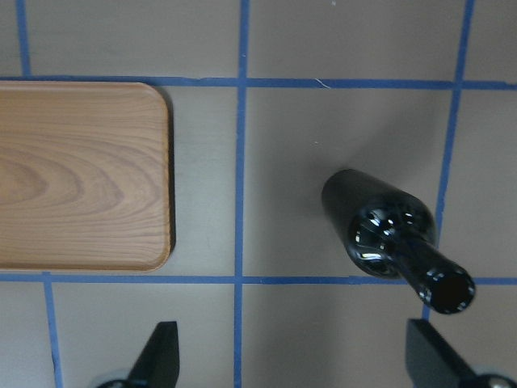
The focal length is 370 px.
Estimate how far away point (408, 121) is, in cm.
43.3
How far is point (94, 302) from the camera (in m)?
0.483
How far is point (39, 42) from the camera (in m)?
0.415
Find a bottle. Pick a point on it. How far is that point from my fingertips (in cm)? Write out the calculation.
Where the fingertips would meet: at (289, 329), depth ~ 16.0 cm
Bottle: at (384, 226), depth ~ 28.5 cm
Ahead = object depth - fingertip depth = 28.5 - 16.0 = 12.5 cm
Right of the fingertips ~ 8.2 cm
Down from the fingertips ~ -3.4 cm
Straight-line distance = sqrt(ahead**2 + right**2 + down**2) = sqrt(12.5**2 + 8.2**2 + (-3.4)**2) = 15.3 cm
